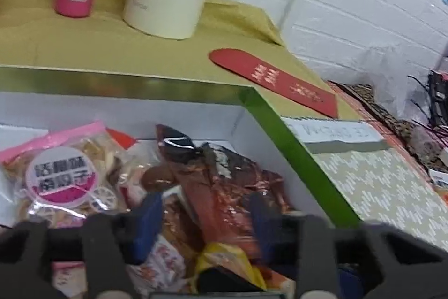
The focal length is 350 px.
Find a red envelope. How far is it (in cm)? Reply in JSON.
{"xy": [273, 80], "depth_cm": 56.2}
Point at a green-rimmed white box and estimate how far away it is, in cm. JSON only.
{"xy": [95, 78], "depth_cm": 26.3}
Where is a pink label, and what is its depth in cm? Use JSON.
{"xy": [62, 172], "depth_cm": 19.0}
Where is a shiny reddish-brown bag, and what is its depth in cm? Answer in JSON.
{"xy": [230, 185], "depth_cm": 25.8}
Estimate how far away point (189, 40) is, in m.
0.59
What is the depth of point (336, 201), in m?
0.24
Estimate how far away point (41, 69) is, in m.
0.24
